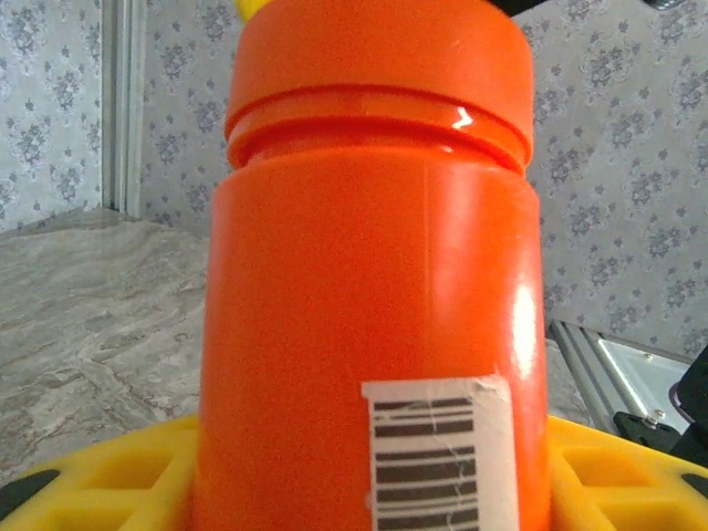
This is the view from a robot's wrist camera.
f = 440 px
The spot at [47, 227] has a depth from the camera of 56.2 centimetres.
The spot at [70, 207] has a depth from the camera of 63.1 centimetres.
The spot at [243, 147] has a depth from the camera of 6.3 centimetres.
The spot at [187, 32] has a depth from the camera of 61.5 centimetres.
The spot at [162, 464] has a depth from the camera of 6.8 centimetres.
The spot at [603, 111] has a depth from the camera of 56.9 centimetres.
